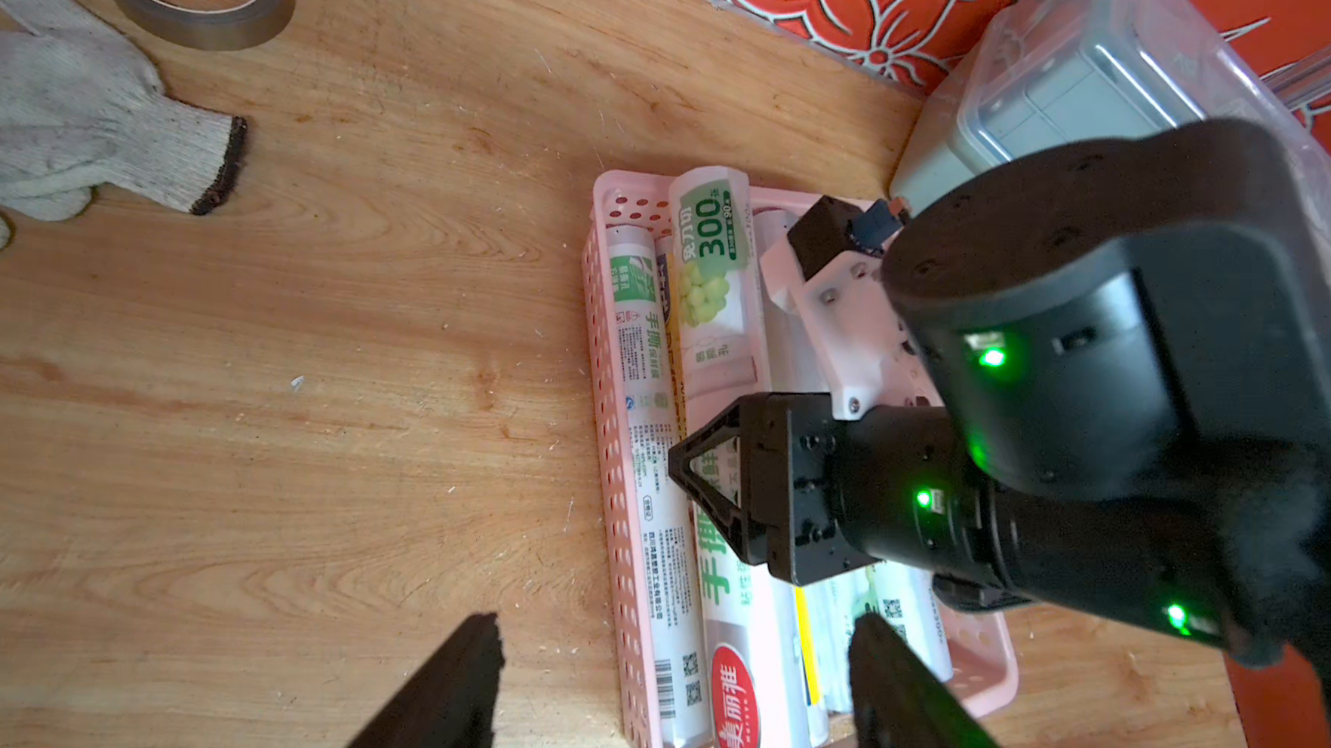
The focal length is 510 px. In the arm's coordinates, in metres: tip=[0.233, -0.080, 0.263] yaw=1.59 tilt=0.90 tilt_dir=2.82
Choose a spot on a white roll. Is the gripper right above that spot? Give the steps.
White roll: at (742, 663)
Spot straight below the gripper: (507, 579)
Offset right in the picture ≈ 0.098 m
Offset up in the picture ≈ -0.032 m
Picture right, in the arm's axes = (cos(yaw), sin(yaw)) = (cos(1.59), sin(1.59)) = (-0.019, 1.000)
Picture up, in the arm's axes = (-sin(yaw), cos(yaw)) = (-1.000, -0.019)
Move = offset right × picture right + offset up × picture up = 0.098 × (-0.019, 1.000) + (-0.032) × (-1.000, -0.019) = (0.030, 0.099) m
Goal = tip + move = (0.233, -0.080) + (0.030, 0.099) = (0.263, 0.019) m
Length of the move = √(0.030² + 0.099²) = 0.103 m
Lined up (within 0.02 m)? 0.103 ≥ 0.02, so no
